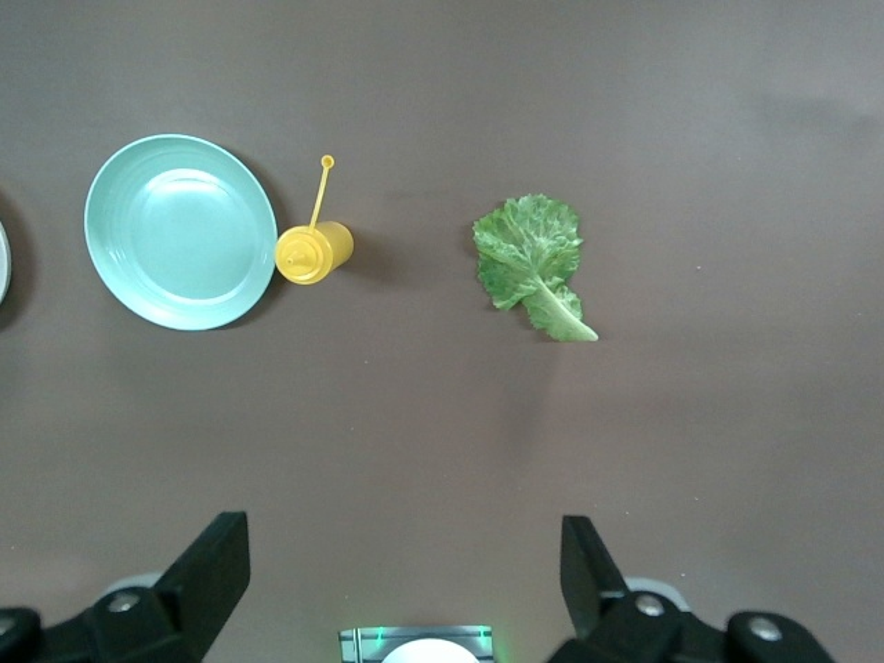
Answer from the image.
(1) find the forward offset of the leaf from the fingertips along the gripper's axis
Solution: About 0.409 m.
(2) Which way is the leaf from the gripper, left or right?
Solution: Right.
